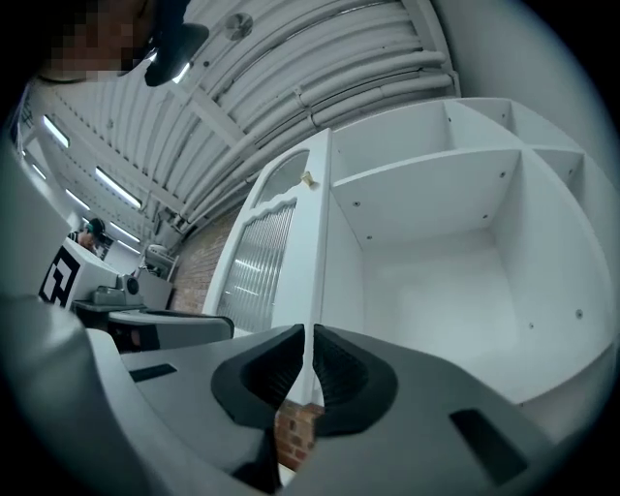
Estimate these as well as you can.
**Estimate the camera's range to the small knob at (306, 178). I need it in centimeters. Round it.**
~26 cm

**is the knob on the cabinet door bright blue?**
No, the knob is a gold or brass color.

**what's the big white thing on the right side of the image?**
an empty white shelving cabinet

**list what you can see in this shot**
A white cabinet with an open glass-paneled door, gripper jaws, a brick wall, ceiling pipes, strip lights, and people partly in view at the left.

